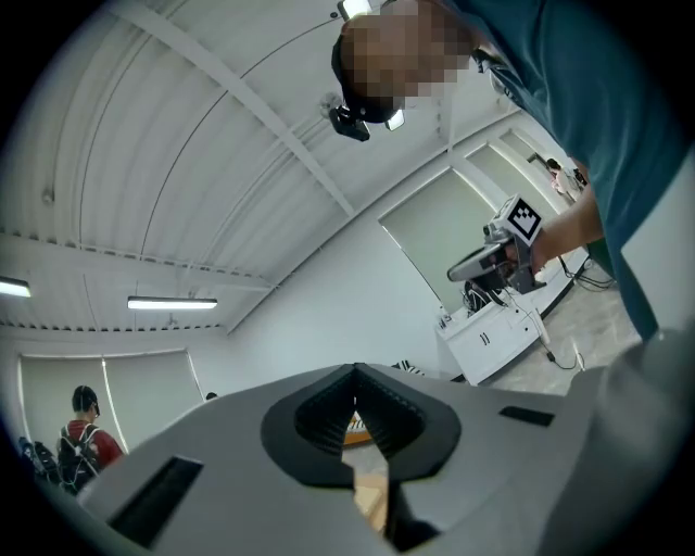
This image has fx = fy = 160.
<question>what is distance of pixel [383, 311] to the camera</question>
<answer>7.0ft.</answer>
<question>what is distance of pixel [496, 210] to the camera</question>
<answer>5.4ft.</answer>
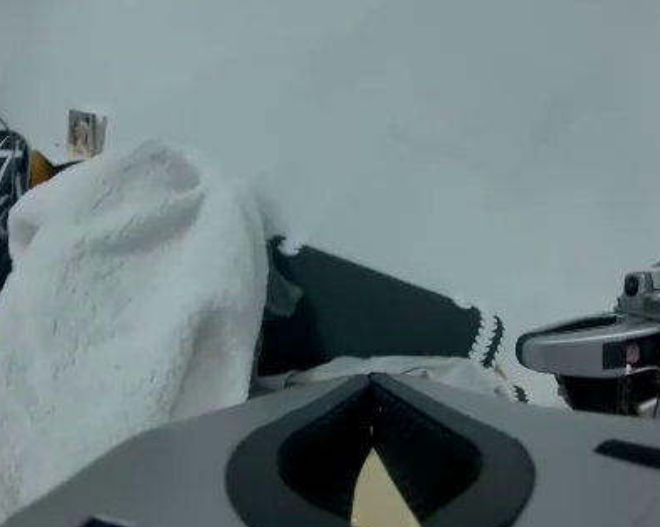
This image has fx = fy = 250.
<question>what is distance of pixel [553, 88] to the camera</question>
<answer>1.1ft.</answer>
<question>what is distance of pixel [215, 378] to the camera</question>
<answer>0.9ft.</answer>
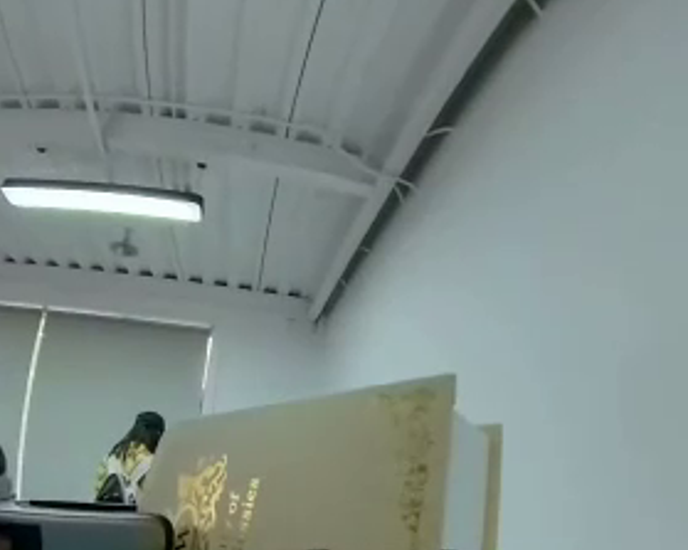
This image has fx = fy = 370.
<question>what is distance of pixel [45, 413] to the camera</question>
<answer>9.3ft.</answer>
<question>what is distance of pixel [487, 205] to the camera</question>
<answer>4.1ft.</answer>
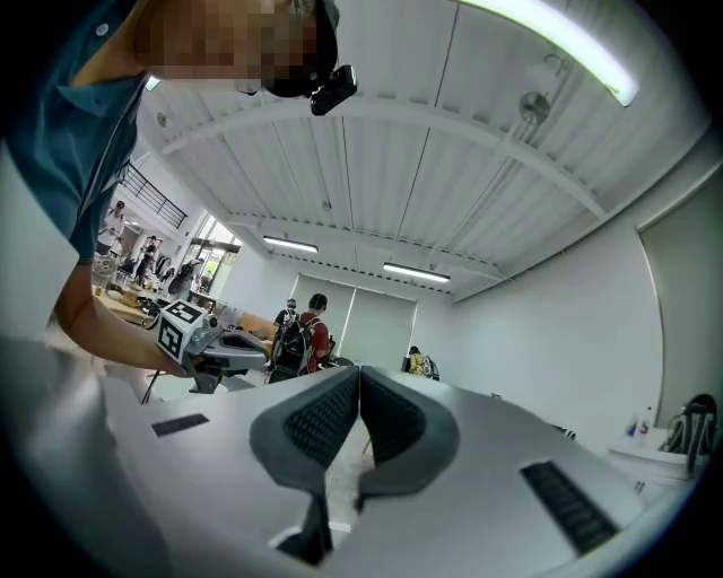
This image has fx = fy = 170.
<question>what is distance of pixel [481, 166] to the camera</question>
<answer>3.7ft.</answer>
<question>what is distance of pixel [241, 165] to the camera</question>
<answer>5.5ft.</answer>
